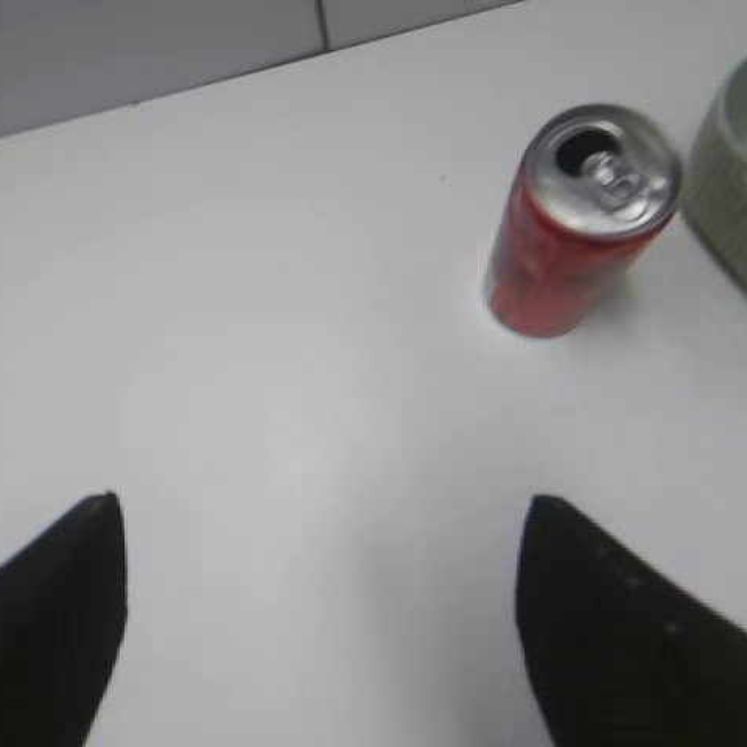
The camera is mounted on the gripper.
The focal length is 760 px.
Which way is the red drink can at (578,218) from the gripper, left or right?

right

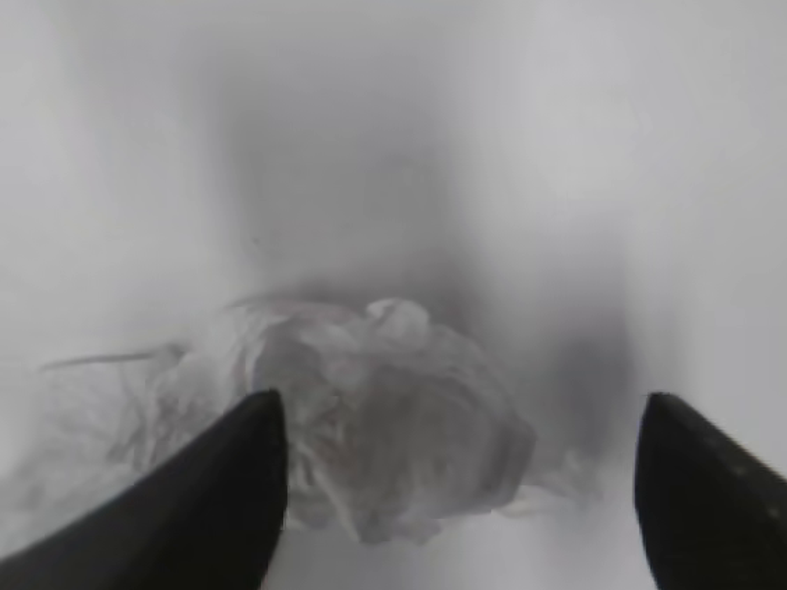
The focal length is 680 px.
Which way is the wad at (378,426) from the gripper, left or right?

left

